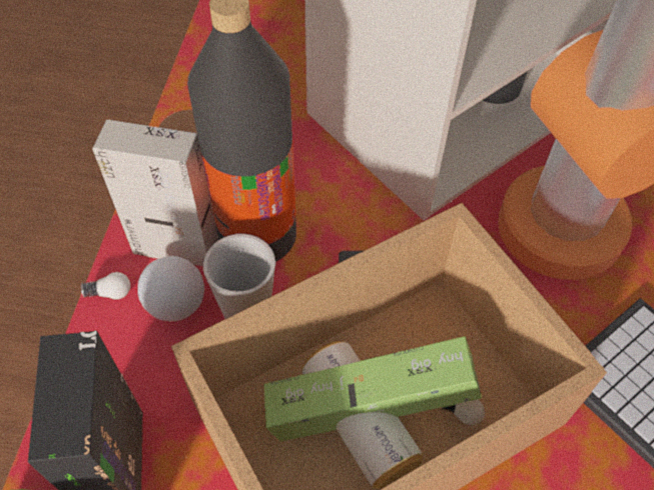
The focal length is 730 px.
<question>i need the depth for the bulb at (468, 411)
Measure in centimeters. No need to be exact.</question>
<answer>68cm.</answer>
<question>I want to know how far pixel (238, 225) is from the camera. Measure in centimeters. No need to be exact.</question>
<answer>74cm.</answer>
<question>Pixel (86, 54) and the cup at (239, 272): which one is nearer to the camera?</question>
<answer>The cup at (239, 272).</answer>
<question>Need depth of pixel (387, 411) from the camera. Measure in centimeters. No need to be exact.</question>
<answer>65cm.</answer>
<question>If I'm looking through this camera, how far away is pixel (443, 30) in centimeters? No need to be exact.</question>
<answer>63cm.</answer>
<question>Going by depth from the camera, is pixel (293, 73) the nearer one relative to pixel (289, 335)? (Y/N)</question>
<answer>N.</answer>
<question>Can you tell how far pixel (466, 376) is from the camera in centimeters? No need to be exact.</question>
<answer>62cm.</answer>
